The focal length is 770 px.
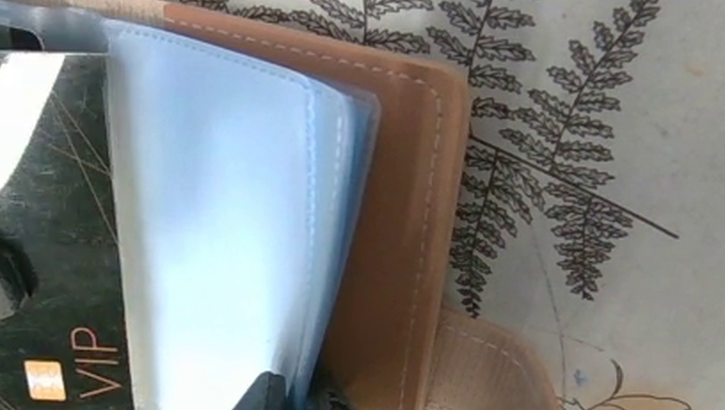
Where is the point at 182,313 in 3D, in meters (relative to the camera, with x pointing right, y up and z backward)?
(-0.038, -0.023, -0.156)

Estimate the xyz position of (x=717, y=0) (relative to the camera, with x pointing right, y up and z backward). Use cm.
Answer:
(4.3, 2.4, -10.0)

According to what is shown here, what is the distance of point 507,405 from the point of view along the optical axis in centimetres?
13.1

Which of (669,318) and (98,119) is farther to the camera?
(98,119)

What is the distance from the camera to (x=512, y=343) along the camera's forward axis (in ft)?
0.418

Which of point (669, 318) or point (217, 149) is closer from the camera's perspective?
point (669, 318)

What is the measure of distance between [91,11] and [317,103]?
0.055 m

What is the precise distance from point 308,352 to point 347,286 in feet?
0.044

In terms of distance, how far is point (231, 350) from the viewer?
0.153 meters

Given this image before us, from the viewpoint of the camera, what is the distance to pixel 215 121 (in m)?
0.135

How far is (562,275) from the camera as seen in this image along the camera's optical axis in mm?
120

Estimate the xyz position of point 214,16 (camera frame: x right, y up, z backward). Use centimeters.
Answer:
(-2.6, 3.2, -13.5)

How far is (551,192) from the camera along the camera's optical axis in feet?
0.383

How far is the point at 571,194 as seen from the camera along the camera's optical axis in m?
0.116

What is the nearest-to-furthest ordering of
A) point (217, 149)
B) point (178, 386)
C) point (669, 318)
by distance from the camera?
point (669, 318) < point (217, 149) < point (178, 386)

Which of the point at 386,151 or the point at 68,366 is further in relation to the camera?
the point at 68,366

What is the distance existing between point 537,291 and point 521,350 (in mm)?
11

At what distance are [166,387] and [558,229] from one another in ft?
0.315

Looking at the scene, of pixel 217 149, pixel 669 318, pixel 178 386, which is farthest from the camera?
pixel 178 386

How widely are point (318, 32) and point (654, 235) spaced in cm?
6.0

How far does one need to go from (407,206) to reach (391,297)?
16mm

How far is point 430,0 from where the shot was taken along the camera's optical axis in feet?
0.384

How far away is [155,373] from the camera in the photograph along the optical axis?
166 millimetres
